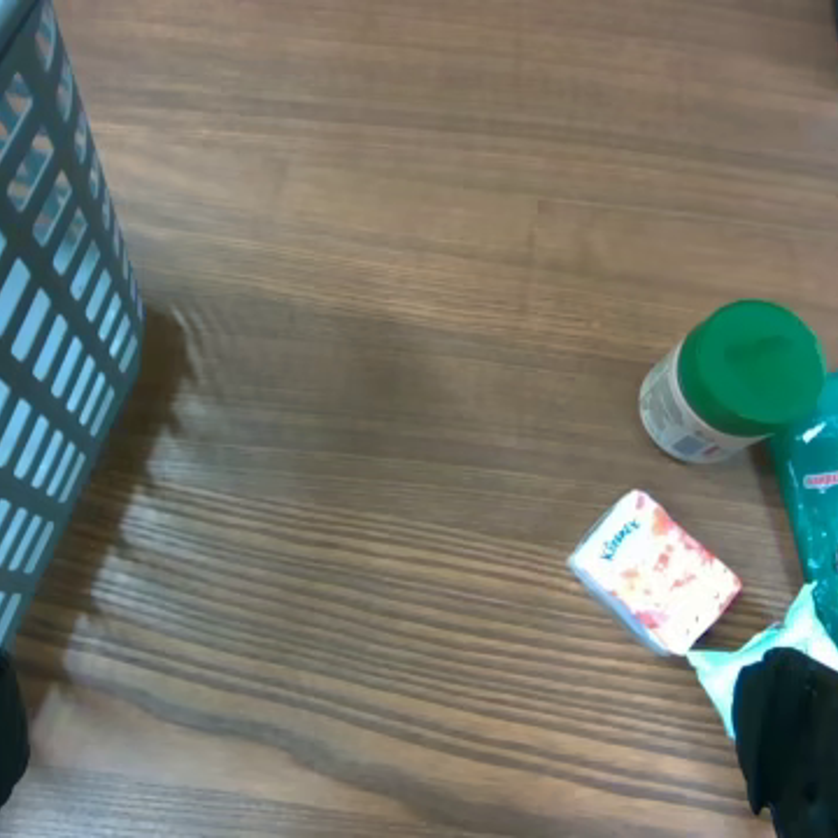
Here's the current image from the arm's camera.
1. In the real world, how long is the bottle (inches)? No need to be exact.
4
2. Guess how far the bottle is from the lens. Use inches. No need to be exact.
14
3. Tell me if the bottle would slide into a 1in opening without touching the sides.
no
